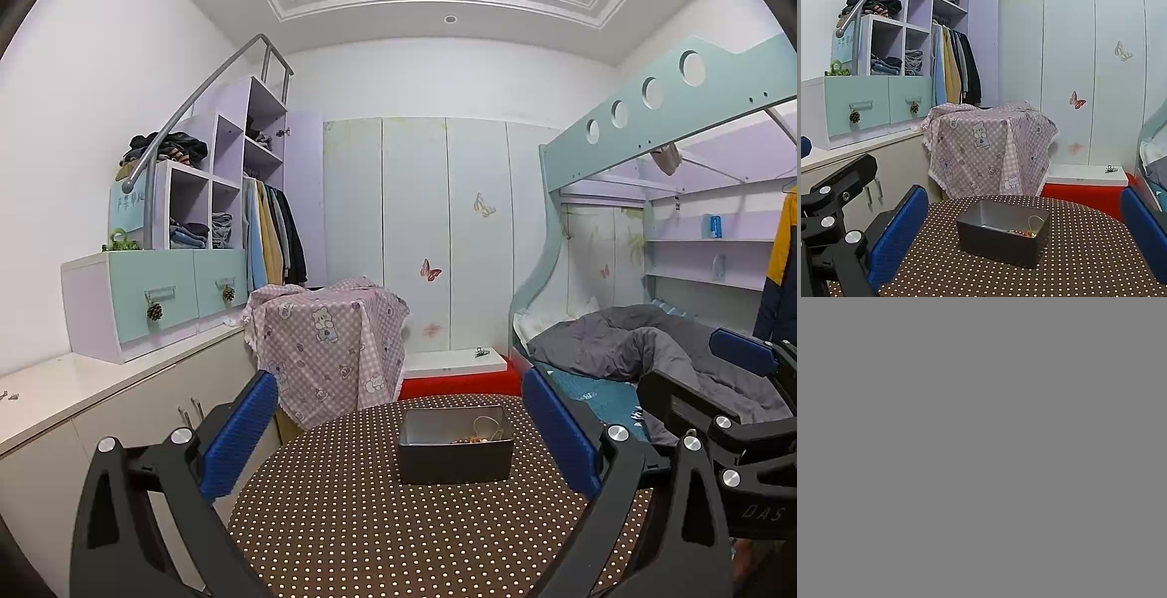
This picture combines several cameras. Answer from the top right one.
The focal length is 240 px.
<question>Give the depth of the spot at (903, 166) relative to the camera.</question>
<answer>1.123 metres</answer>
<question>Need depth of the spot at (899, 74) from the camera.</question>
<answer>1.182 metres</answer>
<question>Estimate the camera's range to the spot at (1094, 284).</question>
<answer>0.291 metres</answer>
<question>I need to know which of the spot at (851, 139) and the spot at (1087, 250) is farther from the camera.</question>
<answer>the spot at (851, 139)</answer>
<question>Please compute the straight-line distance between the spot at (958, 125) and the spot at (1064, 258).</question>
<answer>0.952 metres</answer>
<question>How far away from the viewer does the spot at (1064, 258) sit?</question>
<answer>0.363 metres</answer>
